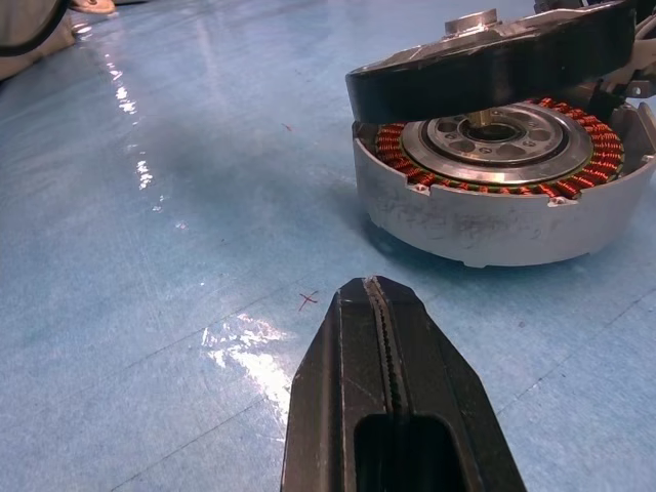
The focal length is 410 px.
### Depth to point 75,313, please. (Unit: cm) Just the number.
14.7

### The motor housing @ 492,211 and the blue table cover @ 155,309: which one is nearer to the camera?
motor housing

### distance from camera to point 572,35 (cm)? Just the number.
9.2

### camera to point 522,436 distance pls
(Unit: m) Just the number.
0.095

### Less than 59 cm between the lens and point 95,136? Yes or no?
yes

